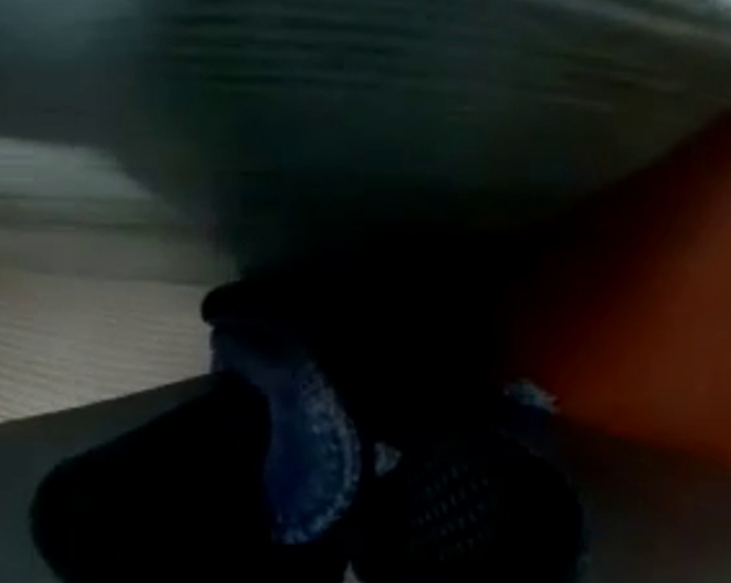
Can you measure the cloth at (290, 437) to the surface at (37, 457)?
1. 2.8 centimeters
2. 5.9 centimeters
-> 2. 5.9 centimeters
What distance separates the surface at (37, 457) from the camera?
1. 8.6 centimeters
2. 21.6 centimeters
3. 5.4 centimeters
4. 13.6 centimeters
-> 3. 5.4 centimeters
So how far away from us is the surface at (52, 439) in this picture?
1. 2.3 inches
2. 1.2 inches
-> 1. 2.3 inches
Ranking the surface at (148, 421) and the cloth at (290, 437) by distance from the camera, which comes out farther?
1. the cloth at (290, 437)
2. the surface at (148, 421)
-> 1. the cloth at (290, 437)
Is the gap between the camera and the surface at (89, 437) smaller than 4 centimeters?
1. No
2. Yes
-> 1. No
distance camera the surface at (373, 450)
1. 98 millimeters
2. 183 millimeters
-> 1. 98 millimeters
